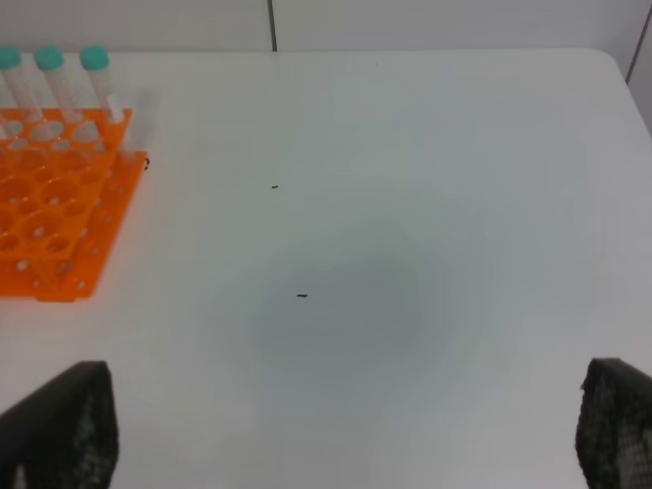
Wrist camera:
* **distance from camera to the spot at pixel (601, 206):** 532 mm
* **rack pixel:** (51, 214)
